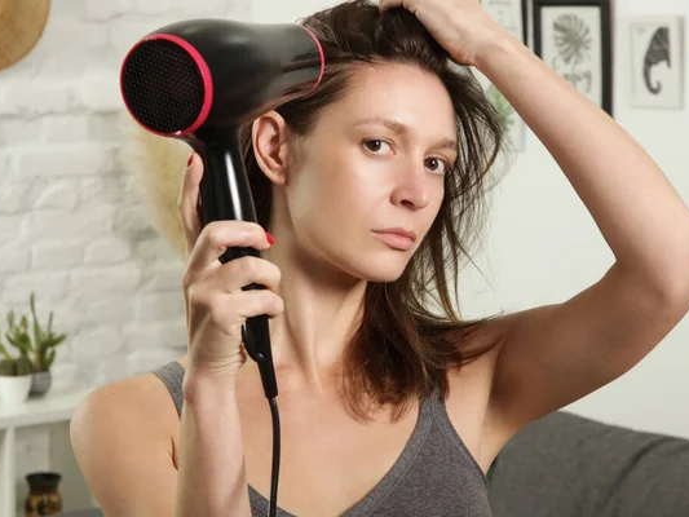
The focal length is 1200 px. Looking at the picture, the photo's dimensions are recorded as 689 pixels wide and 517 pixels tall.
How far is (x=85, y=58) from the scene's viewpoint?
3195 millimetres

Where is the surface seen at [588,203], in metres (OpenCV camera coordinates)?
(0.25, -0.06, 1.25)

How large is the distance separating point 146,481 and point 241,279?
1.39 feet

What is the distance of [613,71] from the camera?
3285 mm

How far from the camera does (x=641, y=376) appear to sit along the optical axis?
3.17m

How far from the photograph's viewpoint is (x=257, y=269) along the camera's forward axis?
0.99 metres

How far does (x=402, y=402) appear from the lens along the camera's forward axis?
1489 mm

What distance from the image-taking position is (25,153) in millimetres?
3105

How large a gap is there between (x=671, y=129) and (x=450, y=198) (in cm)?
169

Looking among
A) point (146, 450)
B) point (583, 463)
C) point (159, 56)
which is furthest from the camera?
point (583, 463)

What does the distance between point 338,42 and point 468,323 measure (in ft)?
1.30

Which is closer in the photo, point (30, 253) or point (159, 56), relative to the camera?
point (159, 56)

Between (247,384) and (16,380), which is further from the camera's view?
(16,380)

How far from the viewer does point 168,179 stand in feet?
10.3

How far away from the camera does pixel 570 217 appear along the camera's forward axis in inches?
132

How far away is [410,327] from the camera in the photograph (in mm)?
1522

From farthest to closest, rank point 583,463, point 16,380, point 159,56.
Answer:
point 16,380
point 583,463
point 159,56

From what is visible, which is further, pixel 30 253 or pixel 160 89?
pixel 30 253

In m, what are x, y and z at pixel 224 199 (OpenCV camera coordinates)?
(-0.11, -0.05, 1.06)

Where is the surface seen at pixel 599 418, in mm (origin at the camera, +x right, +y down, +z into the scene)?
(711, 446, 3349)

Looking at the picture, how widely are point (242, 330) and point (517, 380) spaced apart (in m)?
0.53

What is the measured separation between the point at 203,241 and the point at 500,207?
2572 mm

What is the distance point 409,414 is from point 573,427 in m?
0.97
